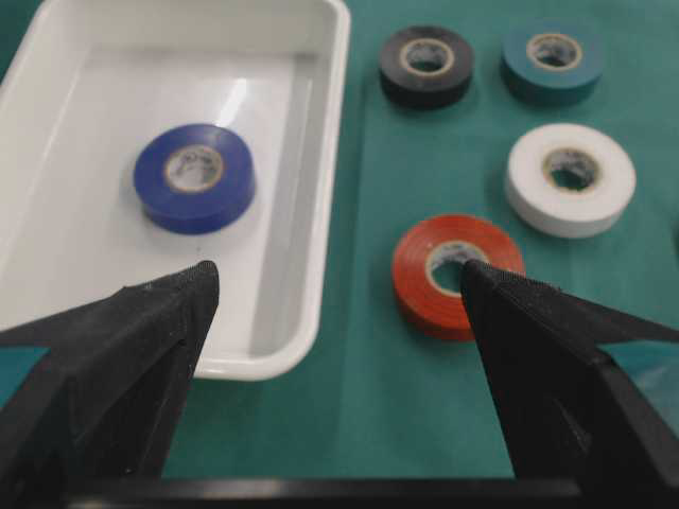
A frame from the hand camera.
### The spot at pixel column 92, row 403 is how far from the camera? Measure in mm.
Roughly 101 millimeters

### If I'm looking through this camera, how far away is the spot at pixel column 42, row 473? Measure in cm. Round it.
Roughly 9 centimeters

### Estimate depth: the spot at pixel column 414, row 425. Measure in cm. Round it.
Roughly 35 centimeters

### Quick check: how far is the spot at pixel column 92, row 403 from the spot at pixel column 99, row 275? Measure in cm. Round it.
Roughly 32 centimeters

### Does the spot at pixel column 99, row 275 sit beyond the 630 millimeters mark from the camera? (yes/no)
No

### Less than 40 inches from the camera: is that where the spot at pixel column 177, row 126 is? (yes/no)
Yes

